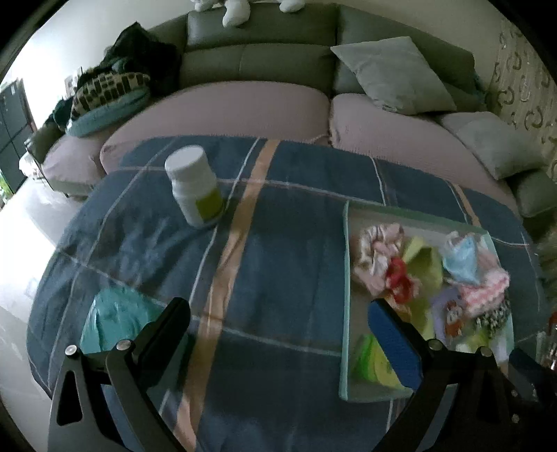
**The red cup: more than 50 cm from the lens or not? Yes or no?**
I can't answer that: there isn't a red cup in the photo.

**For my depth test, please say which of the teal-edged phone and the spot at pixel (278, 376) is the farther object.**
I don't see any teal-edged phone in this image.

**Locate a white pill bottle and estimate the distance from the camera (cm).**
(193, 184), 22 cm

